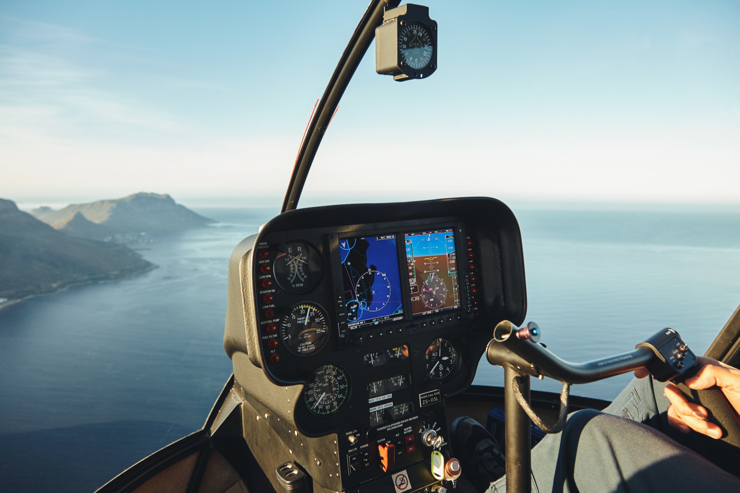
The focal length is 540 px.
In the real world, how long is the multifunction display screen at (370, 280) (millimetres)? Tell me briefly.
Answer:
130 millimetres, roughly.
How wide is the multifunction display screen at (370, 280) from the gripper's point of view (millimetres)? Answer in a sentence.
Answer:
It measures about 84 millimetres.
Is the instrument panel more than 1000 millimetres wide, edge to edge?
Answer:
No.
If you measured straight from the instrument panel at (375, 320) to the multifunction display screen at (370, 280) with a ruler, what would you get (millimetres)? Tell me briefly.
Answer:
Straight line: 59 millimetres.
